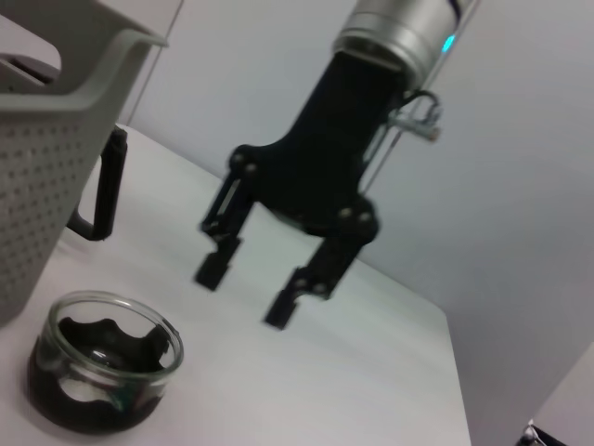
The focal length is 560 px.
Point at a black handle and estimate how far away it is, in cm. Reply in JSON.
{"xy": [97, 231], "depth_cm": 44.6}
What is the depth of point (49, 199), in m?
0.291
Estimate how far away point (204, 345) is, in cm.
42.9
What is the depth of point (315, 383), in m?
0.463
